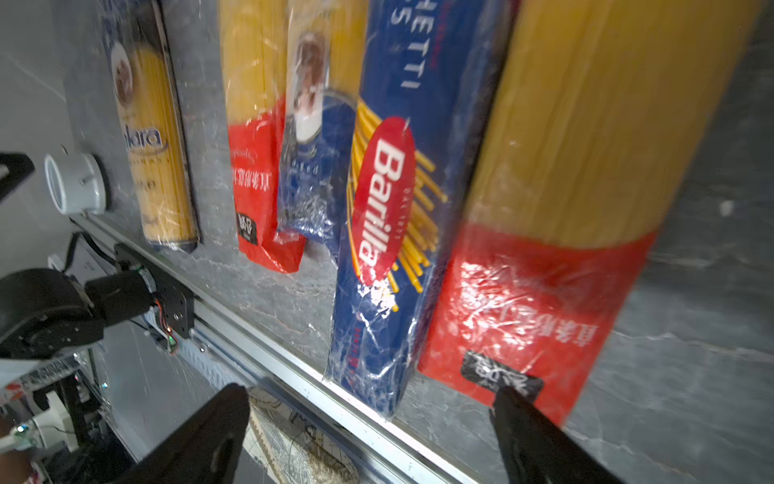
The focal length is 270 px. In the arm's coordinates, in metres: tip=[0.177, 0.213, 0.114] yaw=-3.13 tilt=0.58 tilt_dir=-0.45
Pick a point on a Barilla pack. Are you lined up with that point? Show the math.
Barilla pack: pixel (389, 201)
Spot straight below the gripper: (432, 308)
Offset right in the image ≈ -0.020 m
Offset up in the image ≈ 0.059 m
Image right, in the arm's axes = (cos(yaw), sin(yaw)) = (cos(-3.13), sin(-3.13)) = (-1.000, -0.012)
Image up, in the arm's axes = (-sin(yaw), cos(yaw)) = (0.012, -1.000)
Move = offset right × image right + offset up × image up = -0.020 × (-1.000, -0.012) + 0.059 × (0.012, -1.000) = (0.021, -0.059) m
Goal = tip + move = (0.177, 0.213) + (0.021, -0.059) = (0.198, 0.154) m
Distance to move = √(0.021² + (-0.059)²) = 0.063 m
Lined up (within 0.02 m)? 0.063 ≥ 0.02, so no
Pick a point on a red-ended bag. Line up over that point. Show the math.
Red-ended bag: pixel (544, 273)
Spot straight below the gripper: (432, 308)
Offset right in the image ≈ 0.052 m
Offset up in the image ≈ 0.029 m
Image right, in the arm's axes = (cos(yaw), sin(yaw)) = (cos(-3.13), sin(-3.13)) = (-1.000, -0.012)
Image up, in the arm's axes = (-sin(yaw), cos(yaw)) = (0.012, -1.000)
Move = offset right × image right + offset up × image up = 0.052 × (-1.000, -0.012) + 0.029 × (0.012, -1.000) = (-0.052, -0.030) m
Goal = tip + move = (0.177, 0.213) + (-0.052, -0.030) = (0.125, 0.183) m
Distance to move = √((-0.052)² + (-0.030)²) = 0.060 m
Lined up to begin with (within 0.02 m)? 0.060 ≥ 0.02, so no
